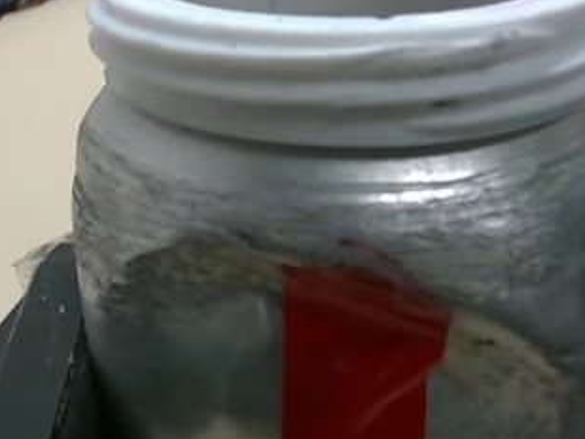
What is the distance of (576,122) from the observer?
0.062 metres

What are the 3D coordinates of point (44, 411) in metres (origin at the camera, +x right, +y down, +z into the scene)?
(-0.021, 0.016, 0.061)

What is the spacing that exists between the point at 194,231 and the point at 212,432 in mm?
17

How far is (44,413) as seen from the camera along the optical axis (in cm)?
6.1

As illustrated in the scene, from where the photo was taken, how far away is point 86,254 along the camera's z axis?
0.064 m

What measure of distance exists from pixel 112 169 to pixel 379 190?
2.2cm

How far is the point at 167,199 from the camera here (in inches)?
2.27

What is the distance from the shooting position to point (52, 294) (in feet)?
0.238

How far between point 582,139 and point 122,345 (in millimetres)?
41

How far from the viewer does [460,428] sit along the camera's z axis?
0.060m

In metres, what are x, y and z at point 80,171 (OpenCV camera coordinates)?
(-0.019, -0.004, 0.064)

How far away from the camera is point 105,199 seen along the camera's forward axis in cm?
6.1

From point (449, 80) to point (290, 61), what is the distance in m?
0.011

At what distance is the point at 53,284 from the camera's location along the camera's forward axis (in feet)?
0.242

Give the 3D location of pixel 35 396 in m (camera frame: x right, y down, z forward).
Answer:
(-0.022, 0.015, 0.063)

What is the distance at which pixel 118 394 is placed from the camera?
0.066 meters
